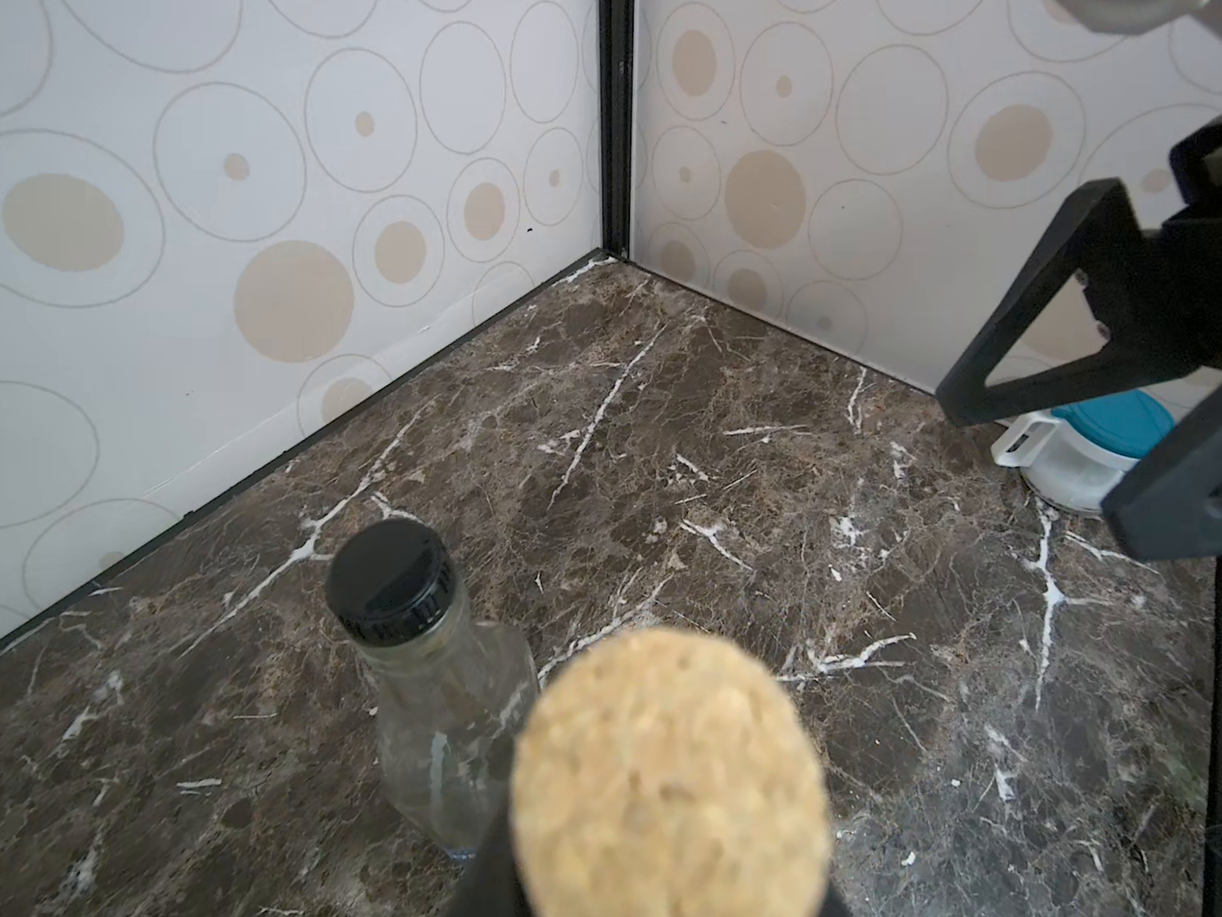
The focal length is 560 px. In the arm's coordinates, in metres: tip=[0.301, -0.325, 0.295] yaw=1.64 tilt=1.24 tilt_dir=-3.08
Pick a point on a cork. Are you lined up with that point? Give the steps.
Cork: at (715, 824)
Going straight down, the gripper lands at: (640, 778)
Gap right in the image ≈ 0.008 m
Gap up in the image ≈ -0.014 m
Image right, in the arm's axes = (cos(yaw), sin(yaw)) = (cos(1.64), sin(1.64)) = (-0.069, 0.998)
Image up, in the arm's axes = (-sin(yaw), cos(yaw)) = (-0.998, -0.069)
Move = gap right × image right + gap up × image up = 0.008 × (-0.069, 0.998) + (-0.014) × (-0.998, -0.069) = (0.013, 0.009) m
New position = tip + move = (0.301, -0.325) + (0.013, 0.009) = (0.314, -0.316) m
Length of the move = √(0.013² + 0.009²) = 0.016 m
Lined up (within 0.02 m)? 0.016 < 0.02, so yes
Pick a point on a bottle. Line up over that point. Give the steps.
Bottle: at (448, 667)
Going straight down, the gripper lands at: (640, 778)
Gap right in the image ≈ -0.052 m
Gap up in the image ≈ 0.041 m
Image right, in the arm's axes = (cos(yaw), sin(yaw)) = (cos(1.64), sin(1.64)) = (-0.069, 0.998)
Image up, in the arm's axes = (-sin(yaw), cos(yaw)) = (-0.998, -0.069)
Move = gap right × image right + gap up × image up = -0.052 × (-0.069, 0.998) + 0.041 × (-0.998, -0.069) = (-0.037, -0.055) m
New position = tip + move = (0.301, -0.325) + (-0.037, -0.055) = (0.264, -0.380) m
Length of the move = √((-0.037)² + (-0.055)²) = 0.066 m
Already lined up (within 0.02 m)? 0.066 ≥ 0.02, so no
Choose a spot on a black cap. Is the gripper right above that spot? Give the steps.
Black cap: at (392, 577)
Going straight down, the gripper lands at: (640, 778)
Gap right in the image ≈ -0.059 m
Gap up in the image ≈ 0.046 m
Image right, in the arm's axes = (cos(yaw), sin(yaw)) = (cos(1.64), sin(1.64)) = (-0.069, 0.998)
Image up, in the arm's axes = (-sin(yaw), cos(yaw)) = (-0.998, -0.069)
Move = gap right × image right + gap up × image up = -0.059 × (-0.069, 0.998) + 0.046 × (-0.998, -0.069) = (-0.042, -0.062) m
New position = tip + move = (0.301, -0.325) + (-0.042, -0.062) = (0.259, -0.387) m
Length of the move = √((-0.042)² + (-0.062)²) = 0.075 m
Lined up (within 0.02 m)? 0.075 ≥ 0.02, so no
